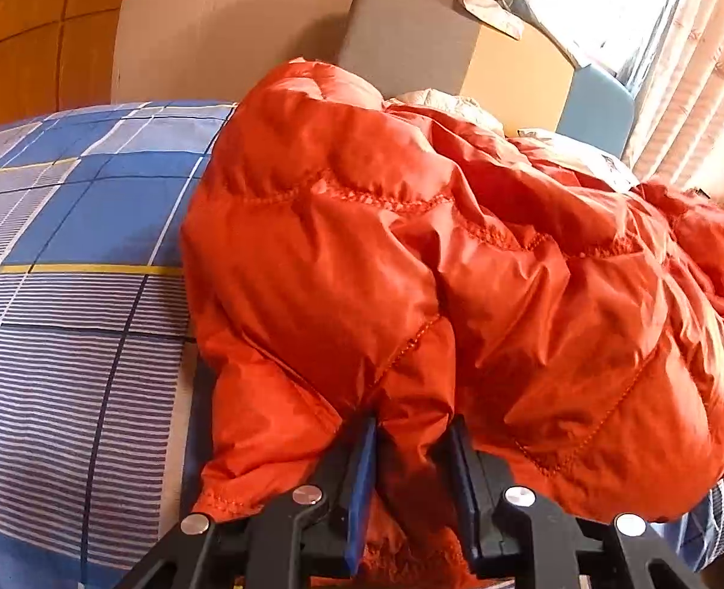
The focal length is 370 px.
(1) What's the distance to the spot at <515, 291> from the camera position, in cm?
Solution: Approx. 10.9 centimetres
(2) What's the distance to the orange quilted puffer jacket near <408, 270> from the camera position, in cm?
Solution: Approx. 11.1 centimetres
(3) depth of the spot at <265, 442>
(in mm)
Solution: Approx. 104 millimetres
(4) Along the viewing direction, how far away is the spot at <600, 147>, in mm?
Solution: Approx. 1121 millimetres
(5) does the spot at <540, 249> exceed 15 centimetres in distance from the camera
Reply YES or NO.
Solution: NO
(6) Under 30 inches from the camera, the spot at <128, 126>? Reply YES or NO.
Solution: YES
